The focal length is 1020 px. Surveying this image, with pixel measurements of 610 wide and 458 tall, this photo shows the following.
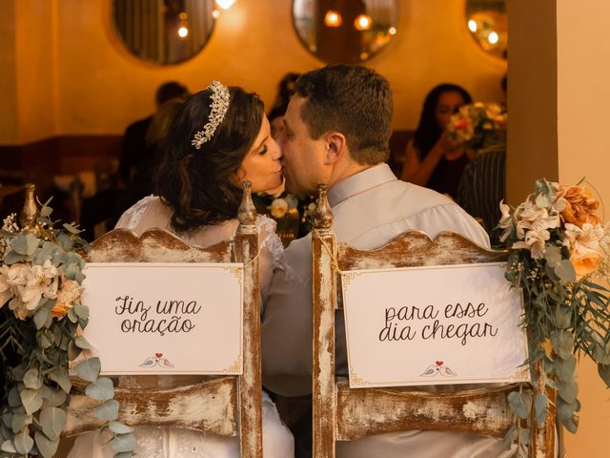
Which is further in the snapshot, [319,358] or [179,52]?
[179,52]

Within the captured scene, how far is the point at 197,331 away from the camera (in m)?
2.15

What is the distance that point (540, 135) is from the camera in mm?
3238

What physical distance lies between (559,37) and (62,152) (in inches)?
264

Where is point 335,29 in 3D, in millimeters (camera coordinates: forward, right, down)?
(9094, 267, -1776)

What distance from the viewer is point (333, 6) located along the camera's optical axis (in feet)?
29.8

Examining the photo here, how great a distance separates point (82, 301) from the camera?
2154 mm

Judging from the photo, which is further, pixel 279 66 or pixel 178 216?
pixel 279 66

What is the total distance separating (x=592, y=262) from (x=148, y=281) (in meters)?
0.93

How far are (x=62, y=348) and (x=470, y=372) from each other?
87 centimetres

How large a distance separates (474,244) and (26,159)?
614cm

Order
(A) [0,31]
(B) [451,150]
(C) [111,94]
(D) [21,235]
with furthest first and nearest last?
(C) [111,94], (A) [0,31], (B) [451,150], (D) [21,235]

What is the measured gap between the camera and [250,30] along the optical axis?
9.14 metres

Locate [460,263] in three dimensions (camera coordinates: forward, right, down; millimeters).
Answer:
(2174, 331, 74)

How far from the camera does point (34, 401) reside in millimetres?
2139

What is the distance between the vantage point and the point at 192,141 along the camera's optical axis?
2.83 m

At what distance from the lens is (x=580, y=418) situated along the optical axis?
315cm

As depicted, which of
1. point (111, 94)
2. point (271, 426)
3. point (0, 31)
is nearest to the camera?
point (271, 426)

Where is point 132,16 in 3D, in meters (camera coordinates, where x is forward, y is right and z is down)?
(9.06, -1.53, -1.88)

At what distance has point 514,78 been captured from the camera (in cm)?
356

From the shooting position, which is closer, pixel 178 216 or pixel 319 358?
pixel 319 358

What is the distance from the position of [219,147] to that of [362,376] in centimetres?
93

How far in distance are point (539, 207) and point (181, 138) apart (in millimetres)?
1117
